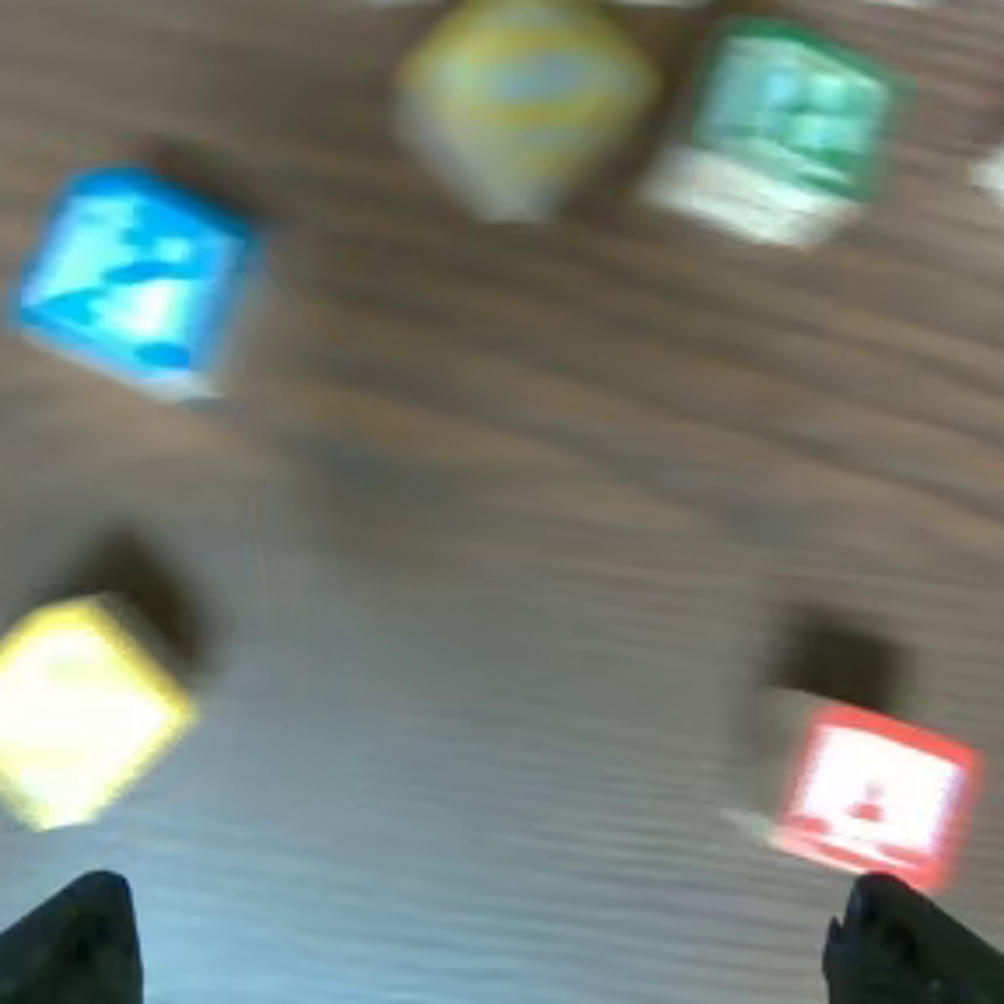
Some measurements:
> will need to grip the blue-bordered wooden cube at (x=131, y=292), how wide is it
Somewhere near 0.035 m.
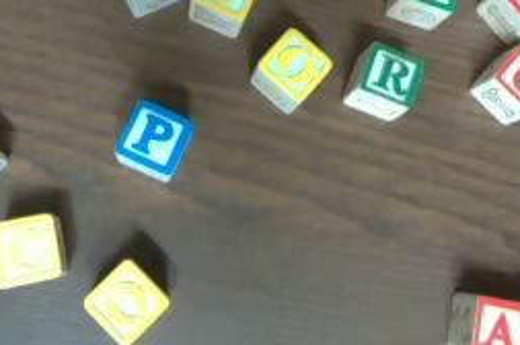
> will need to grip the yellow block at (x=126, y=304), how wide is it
Somewhere near 0.030 m.
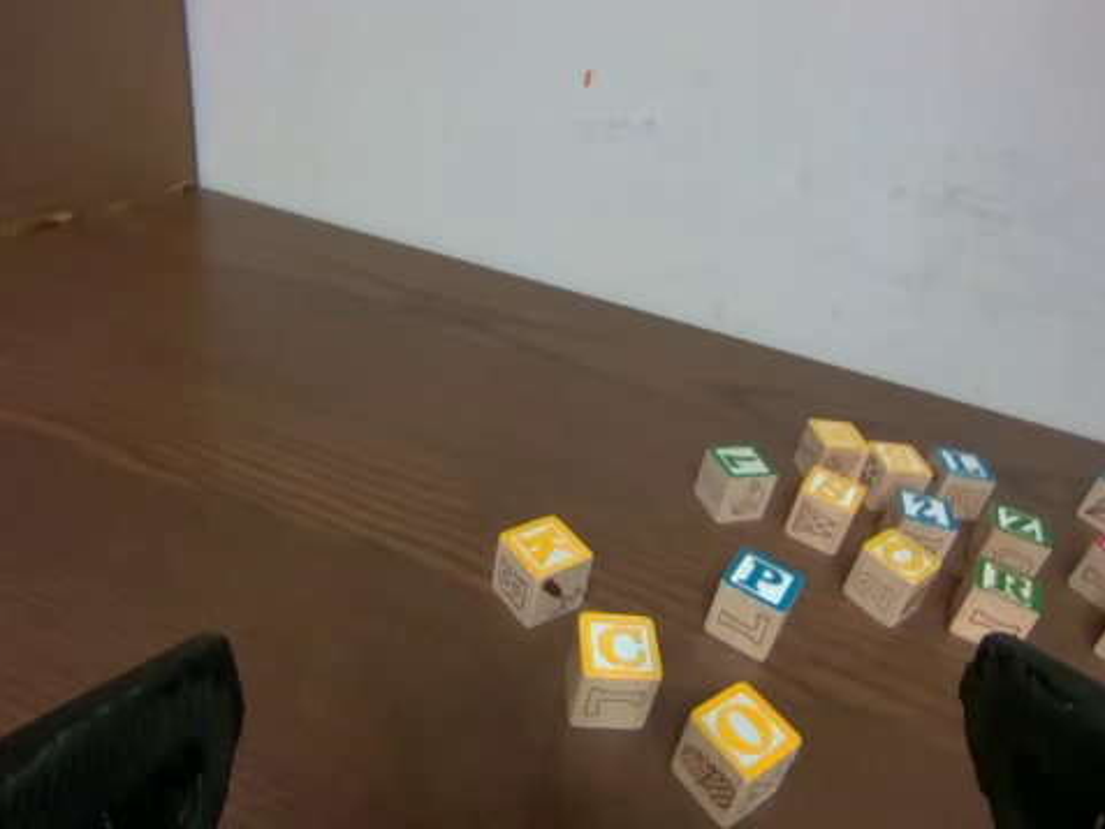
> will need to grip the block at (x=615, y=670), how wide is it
Somewhere near 0.033 m.
